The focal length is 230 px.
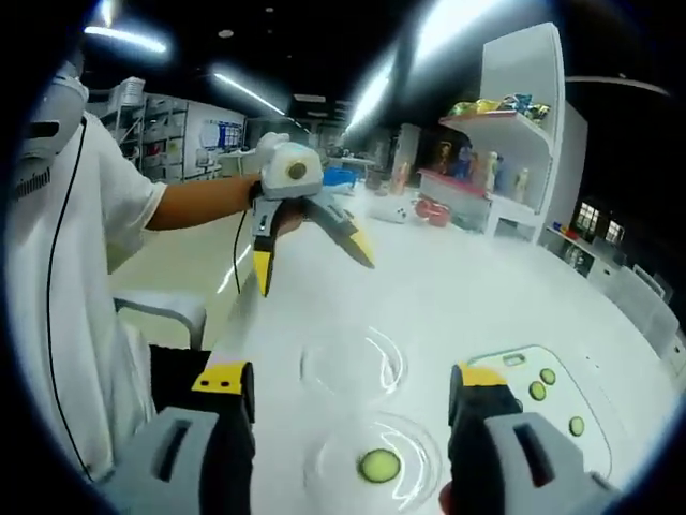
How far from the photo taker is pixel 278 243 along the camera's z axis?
45.9 centimetres

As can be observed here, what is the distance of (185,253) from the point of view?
1.889 meters

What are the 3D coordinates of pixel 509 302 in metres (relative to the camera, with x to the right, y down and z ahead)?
(0.307, 0.087, 0.367)

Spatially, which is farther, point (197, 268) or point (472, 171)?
point (197, 268)

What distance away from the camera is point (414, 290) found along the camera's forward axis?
1.208ft

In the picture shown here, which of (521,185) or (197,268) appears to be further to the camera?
(197,268)

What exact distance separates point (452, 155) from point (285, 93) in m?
5.825

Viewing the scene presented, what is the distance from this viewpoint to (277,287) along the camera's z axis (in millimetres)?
323

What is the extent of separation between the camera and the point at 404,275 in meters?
0.412

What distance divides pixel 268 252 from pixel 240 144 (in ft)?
23.702

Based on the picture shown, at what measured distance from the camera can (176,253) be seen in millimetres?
1863

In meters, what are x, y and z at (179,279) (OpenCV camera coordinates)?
(-1.518, 0.184, 1.523)

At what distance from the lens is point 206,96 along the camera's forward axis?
11.354 feet

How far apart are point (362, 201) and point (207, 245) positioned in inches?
81.41

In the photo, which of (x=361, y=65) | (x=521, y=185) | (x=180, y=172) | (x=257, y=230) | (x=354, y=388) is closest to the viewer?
(x=354, y=388)

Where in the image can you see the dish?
[378,464]

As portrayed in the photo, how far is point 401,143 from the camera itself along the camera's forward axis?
5860mm

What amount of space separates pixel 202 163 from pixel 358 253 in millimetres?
6160
